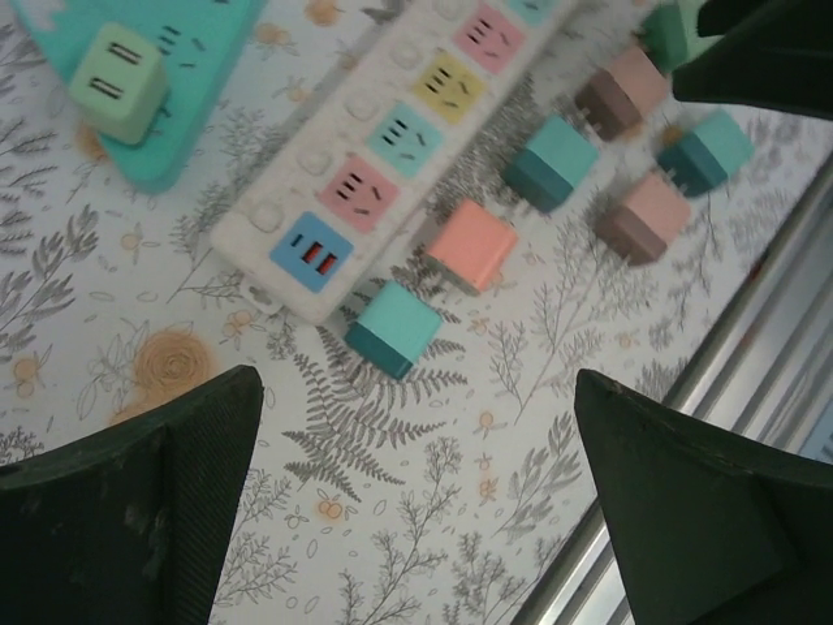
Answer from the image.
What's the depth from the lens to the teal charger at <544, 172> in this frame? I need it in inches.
12.1 inches
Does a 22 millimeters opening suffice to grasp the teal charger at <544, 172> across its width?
No
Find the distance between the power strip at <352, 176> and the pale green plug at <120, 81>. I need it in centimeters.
11.7 centimeters
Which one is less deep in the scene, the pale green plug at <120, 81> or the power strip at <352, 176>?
The pale green plug
